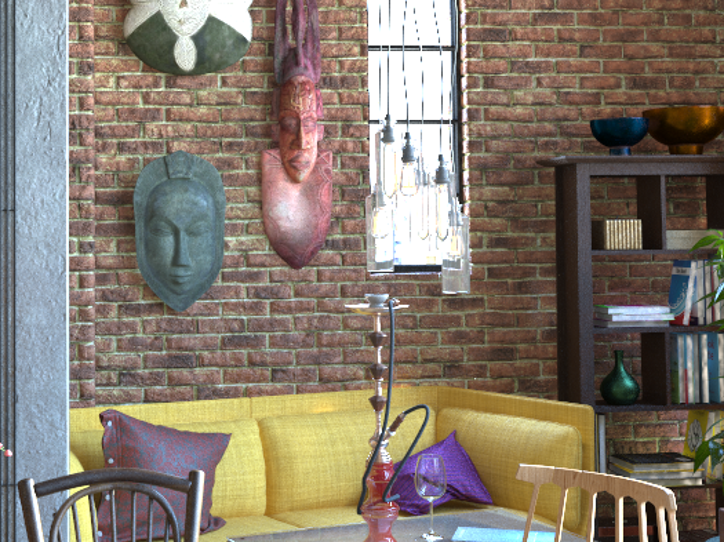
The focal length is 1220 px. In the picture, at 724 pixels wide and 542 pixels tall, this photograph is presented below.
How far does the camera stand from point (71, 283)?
4.37 meters

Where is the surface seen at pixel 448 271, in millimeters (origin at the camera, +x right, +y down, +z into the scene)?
(241, -2, 3459)

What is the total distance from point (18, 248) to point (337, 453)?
5.80ft

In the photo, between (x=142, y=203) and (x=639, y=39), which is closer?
(x=142, y=203)

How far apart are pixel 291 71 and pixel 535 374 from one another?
160 cm

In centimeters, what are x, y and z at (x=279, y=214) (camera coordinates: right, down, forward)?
(-33, -23, 484)

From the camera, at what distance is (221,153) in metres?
4.85

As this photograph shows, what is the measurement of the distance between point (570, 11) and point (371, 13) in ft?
2.72

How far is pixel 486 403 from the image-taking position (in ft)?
15.9

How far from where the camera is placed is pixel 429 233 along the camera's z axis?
336 centimetres

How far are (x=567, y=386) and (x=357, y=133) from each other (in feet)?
4.33

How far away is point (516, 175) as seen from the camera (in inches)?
201

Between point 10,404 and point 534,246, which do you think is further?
point 534,246

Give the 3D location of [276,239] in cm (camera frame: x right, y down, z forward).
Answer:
(-34, -13, 486)

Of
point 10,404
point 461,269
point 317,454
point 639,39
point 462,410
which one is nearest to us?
point 10,404

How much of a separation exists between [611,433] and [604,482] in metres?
3.32

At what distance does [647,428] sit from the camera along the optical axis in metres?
5.24

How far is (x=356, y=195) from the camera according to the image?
16.3 ft

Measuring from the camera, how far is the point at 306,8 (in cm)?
490

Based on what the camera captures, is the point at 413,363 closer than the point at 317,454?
No

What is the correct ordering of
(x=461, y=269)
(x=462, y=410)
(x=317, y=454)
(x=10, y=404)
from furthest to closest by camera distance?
(x=462, y=410)
(x=317, y=454)
(x=461, y=269)
(x=10, y=404)

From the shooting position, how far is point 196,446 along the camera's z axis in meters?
4.15

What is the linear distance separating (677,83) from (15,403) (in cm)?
323
